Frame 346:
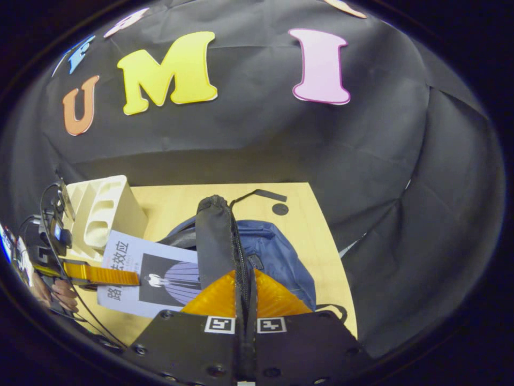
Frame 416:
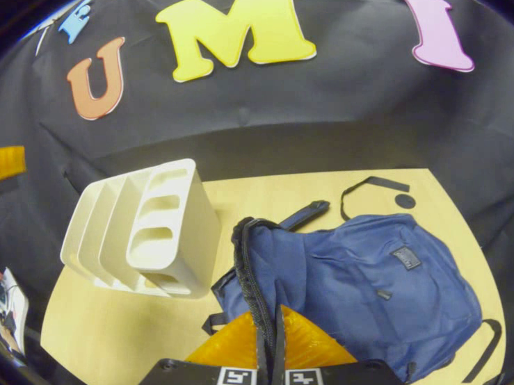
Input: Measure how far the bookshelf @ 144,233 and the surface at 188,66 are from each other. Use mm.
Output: 483 millimetres
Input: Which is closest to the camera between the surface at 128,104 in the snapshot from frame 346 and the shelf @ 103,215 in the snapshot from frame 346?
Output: the shelf @ 103,215 in the snapshot from frame 346
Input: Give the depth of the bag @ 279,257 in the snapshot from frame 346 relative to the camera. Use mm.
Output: 394 millimetres
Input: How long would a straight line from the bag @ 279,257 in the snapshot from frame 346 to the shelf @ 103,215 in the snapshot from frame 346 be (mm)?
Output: 504 millimetres
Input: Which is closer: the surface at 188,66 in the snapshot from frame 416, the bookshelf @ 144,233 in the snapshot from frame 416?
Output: the bookshelf @ 144,233 in the snapshot from frame 416
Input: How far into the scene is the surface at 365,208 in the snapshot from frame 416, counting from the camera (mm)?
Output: 504 millimetres
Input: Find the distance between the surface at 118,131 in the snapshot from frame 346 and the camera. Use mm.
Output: 489 millimetres
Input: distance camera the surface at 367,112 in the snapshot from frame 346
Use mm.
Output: 432 millimetres
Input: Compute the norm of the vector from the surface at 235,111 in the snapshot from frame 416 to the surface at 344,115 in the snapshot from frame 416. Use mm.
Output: 270 millimetres
